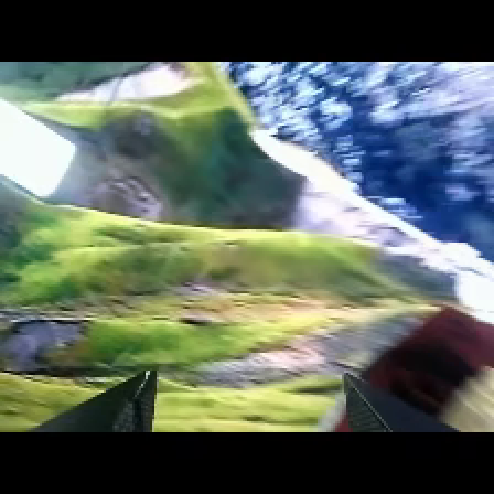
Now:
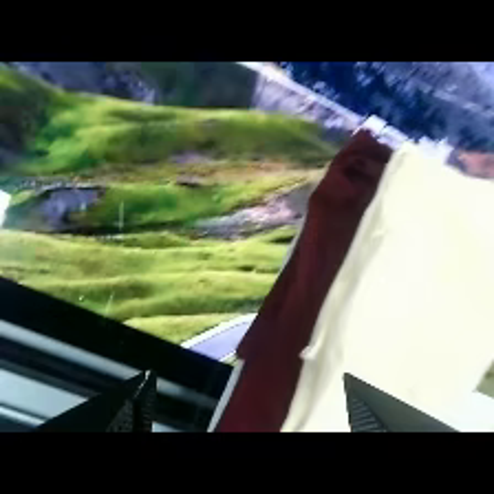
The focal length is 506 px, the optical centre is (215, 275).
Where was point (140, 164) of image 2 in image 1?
[134, 295]
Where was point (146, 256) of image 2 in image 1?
hidden
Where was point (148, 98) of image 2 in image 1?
[152, 213]
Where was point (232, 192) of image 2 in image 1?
[250, 333]
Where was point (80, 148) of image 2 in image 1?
[59, 274]
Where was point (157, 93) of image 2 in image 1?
[165, 207]
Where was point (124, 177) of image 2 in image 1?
[113, 311]
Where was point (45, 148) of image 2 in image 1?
[15, 273]
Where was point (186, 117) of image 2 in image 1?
[200, 239]
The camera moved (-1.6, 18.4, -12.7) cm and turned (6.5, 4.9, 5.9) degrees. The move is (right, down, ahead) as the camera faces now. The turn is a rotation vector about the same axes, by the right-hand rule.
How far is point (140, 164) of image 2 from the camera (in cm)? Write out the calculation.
In image 1: (134, 295)
Lens distortion: small
Without the rotation = (134, 295) rotated by (-6.5, -4.9, -5.9) degrees = (93, 365)
Parallax in y = 365 − 164 = 201 px
Pixels from centre = 365 − 275 = 90 px
Depth = (focal length × move down − pixels from centre × move ahead) ÷ parallax = (506 × 18.4 − 90 × (-12.7)) ÷ 201 = (9310.4 − (-1143)) ÷ 201 = 10453.4 ÷ 201 = 52.0 cm
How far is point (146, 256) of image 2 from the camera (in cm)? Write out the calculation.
In image 1: hidden, so can't triangulate
Depth ≈ 53.6 cm
